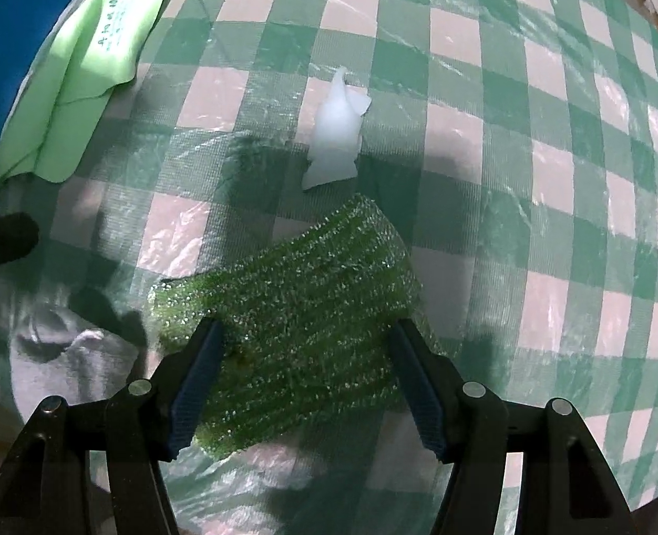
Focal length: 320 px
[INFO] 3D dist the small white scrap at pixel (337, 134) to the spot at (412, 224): 51 mm.
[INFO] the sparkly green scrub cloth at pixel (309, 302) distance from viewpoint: 122 mm.
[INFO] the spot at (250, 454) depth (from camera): 116 mm.
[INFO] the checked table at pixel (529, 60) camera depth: 132 mm.
